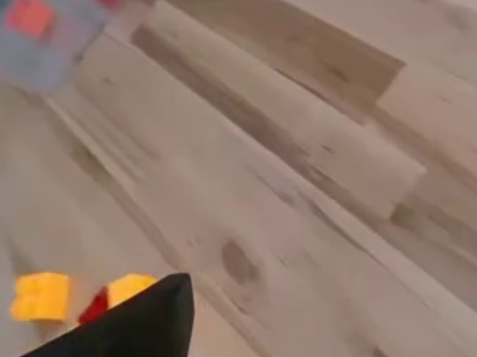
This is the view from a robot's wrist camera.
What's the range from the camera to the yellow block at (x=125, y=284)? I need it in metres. 0.291 m
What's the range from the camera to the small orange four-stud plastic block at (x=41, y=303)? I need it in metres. 0.336 m
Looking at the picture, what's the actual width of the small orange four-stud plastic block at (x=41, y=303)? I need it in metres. 0.034 m
